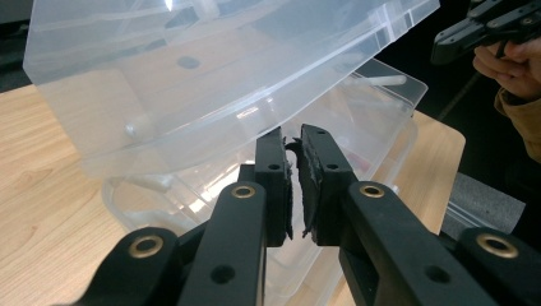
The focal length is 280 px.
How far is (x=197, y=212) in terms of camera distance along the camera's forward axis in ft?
1.05

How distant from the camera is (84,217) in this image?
0.29 meters

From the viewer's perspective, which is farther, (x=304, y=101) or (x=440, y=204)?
(x=440, y=204)

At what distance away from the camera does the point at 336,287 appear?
0.955 feet

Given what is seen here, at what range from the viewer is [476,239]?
0.06m

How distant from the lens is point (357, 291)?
7.1 centimetres

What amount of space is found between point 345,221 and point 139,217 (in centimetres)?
27.9

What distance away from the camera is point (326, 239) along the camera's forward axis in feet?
0.29

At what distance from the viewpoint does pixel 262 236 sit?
62mm

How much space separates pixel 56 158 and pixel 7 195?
61mm

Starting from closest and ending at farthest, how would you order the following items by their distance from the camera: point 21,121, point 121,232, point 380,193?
1. point 380,193
2. point 121,232
3. point 21,121

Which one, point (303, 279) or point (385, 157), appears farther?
point (385, 157)

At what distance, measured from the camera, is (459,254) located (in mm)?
60

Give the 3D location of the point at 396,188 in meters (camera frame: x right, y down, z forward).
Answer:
(0.182, 0.051, 0.401)

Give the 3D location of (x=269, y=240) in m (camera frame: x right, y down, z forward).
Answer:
(0.000, 0.027, 0.087)

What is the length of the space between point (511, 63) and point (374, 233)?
1.119 ft

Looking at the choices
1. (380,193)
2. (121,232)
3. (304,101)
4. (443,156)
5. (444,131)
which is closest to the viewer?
(380,193)

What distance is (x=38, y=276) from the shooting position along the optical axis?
25.0 cm

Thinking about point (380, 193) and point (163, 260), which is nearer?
point (163, 260)

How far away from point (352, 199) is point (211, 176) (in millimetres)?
298

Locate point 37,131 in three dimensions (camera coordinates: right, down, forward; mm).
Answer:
(-308, -28, 363)

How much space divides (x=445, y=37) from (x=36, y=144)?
18.88 inches

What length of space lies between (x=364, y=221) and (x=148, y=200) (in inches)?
12.05
